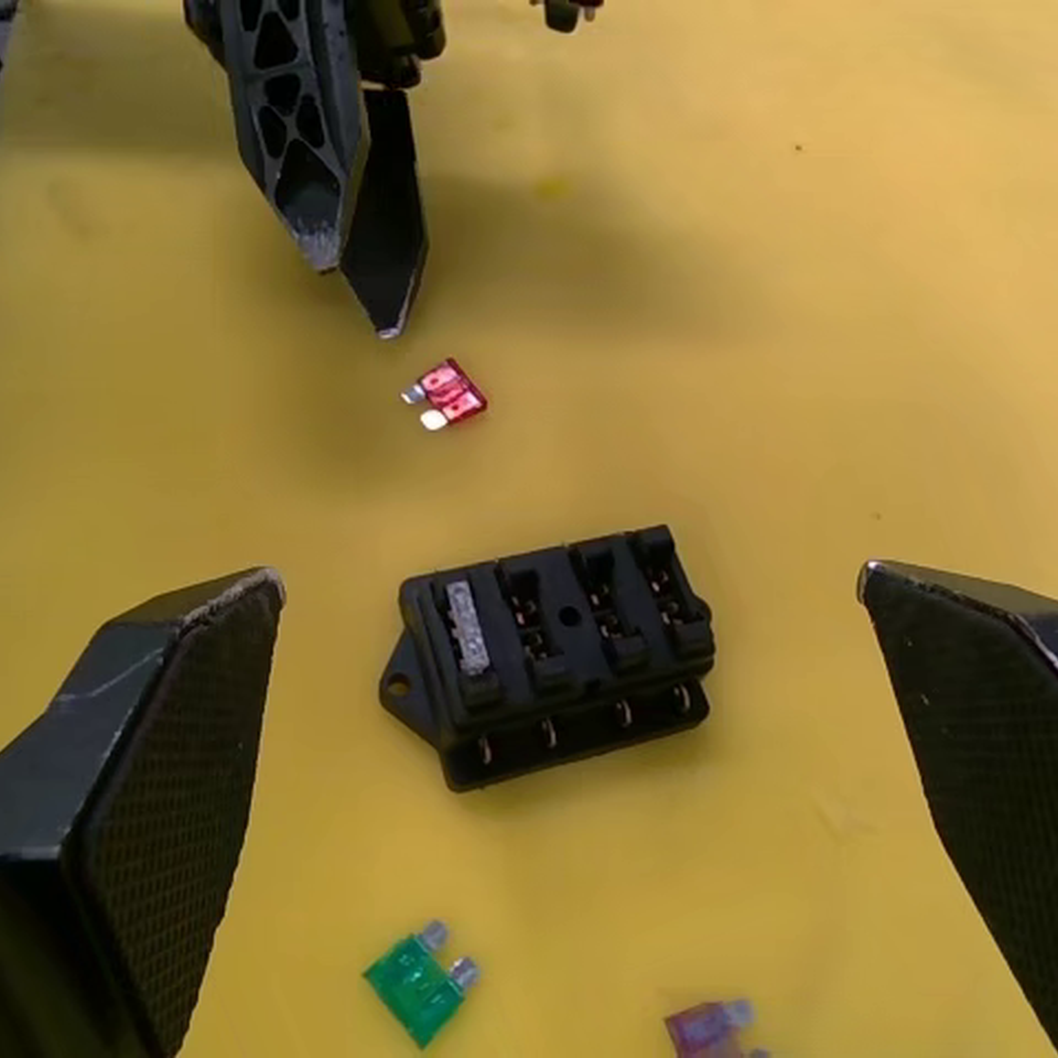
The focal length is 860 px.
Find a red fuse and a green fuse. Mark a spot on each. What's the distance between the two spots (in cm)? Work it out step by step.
Red fuse: pixel (448, 397), depth: about 24.0 cm
Green fuse: pixel (417, 984), depth: about 16.9 cm
Offset in the image plane: about 12.7 cm
Depth offset = 24.0 - 16.9 = 7.1 cm
Total distance = sqrt(offset in the image plane^2 + depth offset^2) = sqrt(12.7^2 + 7.1^2) = 14.5 cm
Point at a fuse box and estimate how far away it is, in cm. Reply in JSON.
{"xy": [556, 655], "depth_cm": 18.2}
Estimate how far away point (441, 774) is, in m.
0.20
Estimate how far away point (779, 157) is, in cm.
30.7
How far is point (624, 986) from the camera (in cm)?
17.9
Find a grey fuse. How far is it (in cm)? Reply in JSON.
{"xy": [474, 638], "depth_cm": 18.3}
